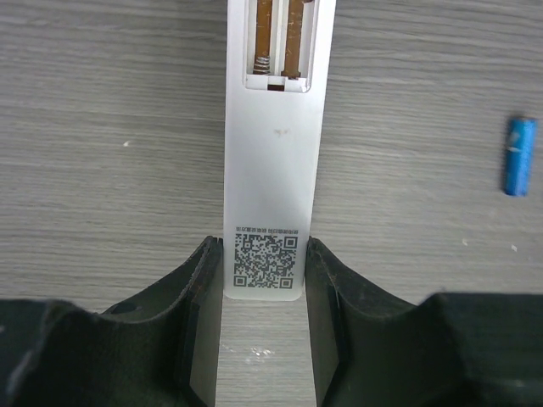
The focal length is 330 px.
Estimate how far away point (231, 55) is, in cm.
11.2
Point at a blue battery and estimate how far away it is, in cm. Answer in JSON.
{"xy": [521, 143], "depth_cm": 17.6}
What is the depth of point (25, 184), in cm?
17.3
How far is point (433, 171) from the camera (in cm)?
18.7
